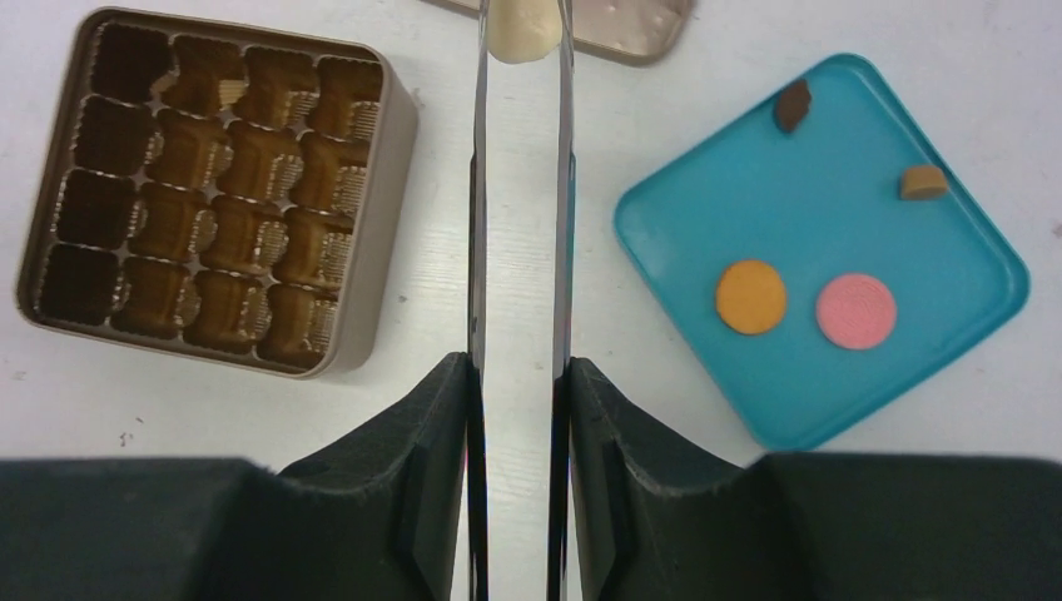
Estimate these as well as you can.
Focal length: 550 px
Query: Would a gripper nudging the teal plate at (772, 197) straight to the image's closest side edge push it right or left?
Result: right
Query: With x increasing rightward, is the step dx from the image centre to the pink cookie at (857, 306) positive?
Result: yes
